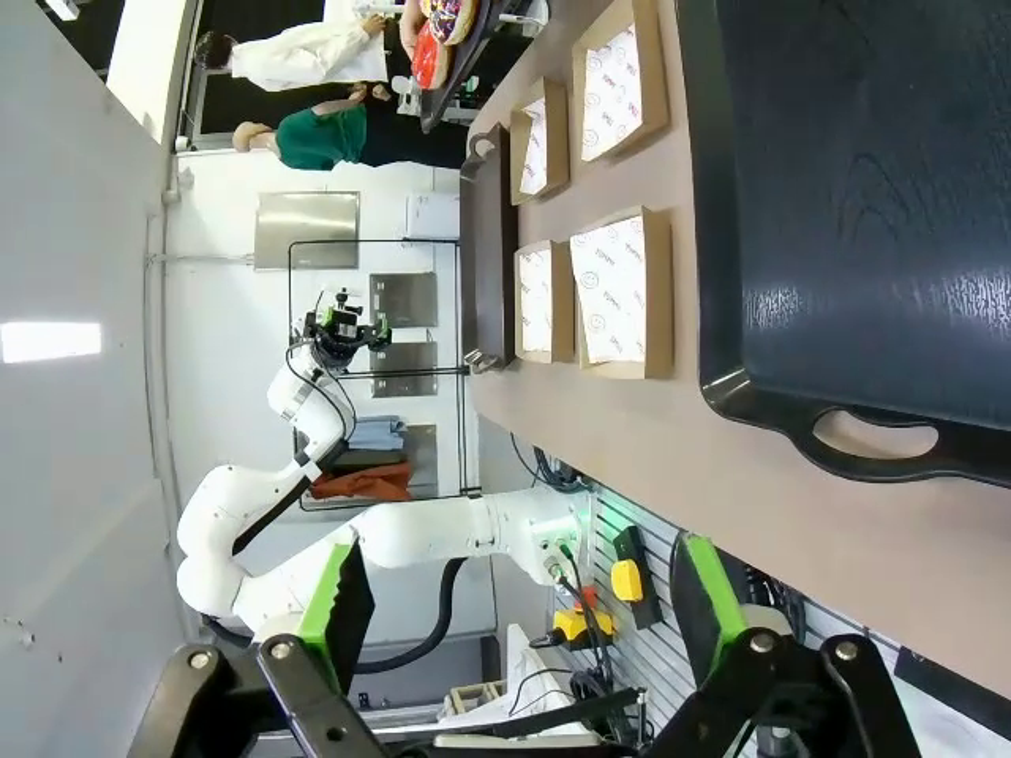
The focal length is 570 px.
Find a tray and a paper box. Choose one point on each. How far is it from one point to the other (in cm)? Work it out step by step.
Tray: at (847, 122), depth ≈ 25.6 cm
Paper box: at (623, 267), depth ≈ 49.8 cm
Offset in the image plane ≈ 9.6 cm
Depth offset = 49.8 − 25.6 = 24.2 cm
Distance = √(offset in the image plane² + depth offset²) = √(9.6² + 24.2²) = 26.0 cm
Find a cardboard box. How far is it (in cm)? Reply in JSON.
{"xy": [539, 117], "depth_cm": 67.9}
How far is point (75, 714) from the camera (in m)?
1.743
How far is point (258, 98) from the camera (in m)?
3.779
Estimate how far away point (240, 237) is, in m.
3.894
